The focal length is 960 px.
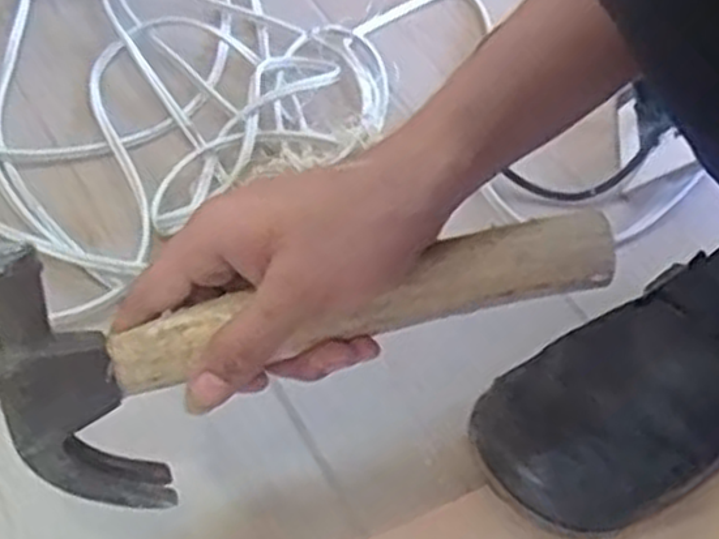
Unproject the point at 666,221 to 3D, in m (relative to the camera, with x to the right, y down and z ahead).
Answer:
(0.214, -0.034, 0.684)

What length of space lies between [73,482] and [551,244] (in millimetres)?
235

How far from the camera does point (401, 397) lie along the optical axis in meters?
0.554

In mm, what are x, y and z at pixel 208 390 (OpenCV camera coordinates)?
(-63, 50, 394)

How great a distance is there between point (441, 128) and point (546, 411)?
185mm

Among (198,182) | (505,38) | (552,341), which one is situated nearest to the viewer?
(505,38)

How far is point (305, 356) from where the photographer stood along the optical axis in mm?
418

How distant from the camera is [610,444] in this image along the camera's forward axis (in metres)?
0.492

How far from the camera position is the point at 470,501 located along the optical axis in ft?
1.666

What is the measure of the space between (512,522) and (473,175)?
0.642 ft

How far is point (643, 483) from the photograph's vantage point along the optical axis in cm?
49.2

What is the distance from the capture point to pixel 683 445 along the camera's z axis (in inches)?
19.84

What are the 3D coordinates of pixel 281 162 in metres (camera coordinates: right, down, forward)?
(-0.053, -0.072, 0.642)

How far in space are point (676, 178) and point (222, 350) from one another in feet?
1.366

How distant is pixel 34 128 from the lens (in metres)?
0.677

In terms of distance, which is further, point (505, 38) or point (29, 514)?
point (29, 514)

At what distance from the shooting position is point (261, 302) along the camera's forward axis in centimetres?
38.5

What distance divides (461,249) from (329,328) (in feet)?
0.228

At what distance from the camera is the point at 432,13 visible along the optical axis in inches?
31.74

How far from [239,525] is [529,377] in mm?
179

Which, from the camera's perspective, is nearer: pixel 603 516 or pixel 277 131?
pixel 603 516

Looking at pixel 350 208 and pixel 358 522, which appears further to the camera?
pixel 358 522

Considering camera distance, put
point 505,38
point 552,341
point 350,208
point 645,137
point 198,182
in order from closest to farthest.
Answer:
point 350,208
point 505,38
point 552,341
point 198,182
point 645,137
